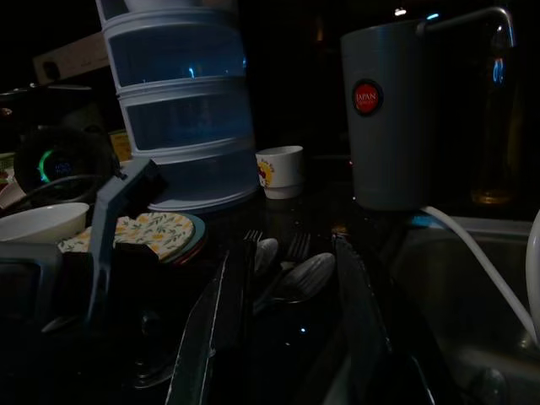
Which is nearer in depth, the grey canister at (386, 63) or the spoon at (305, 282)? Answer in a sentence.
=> Of the spoon at (305, 282) and the grey canister at (386, 63), the one nearer the lens is the spoon.
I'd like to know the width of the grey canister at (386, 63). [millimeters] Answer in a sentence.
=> To grasp the grey canister at (386, 63), the gripper must open about 110 mm.
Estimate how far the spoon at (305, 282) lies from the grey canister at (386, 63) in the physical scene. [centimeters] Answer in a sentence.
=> Measured point to point, the grey canister at (386, 63) and the spoon at (305, 282) are 28.6 cm apart.
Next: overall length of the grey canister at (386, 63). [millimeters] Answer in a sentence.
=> Lengthwise, the grey canister at (386, 63) comes in at around 238 mm.
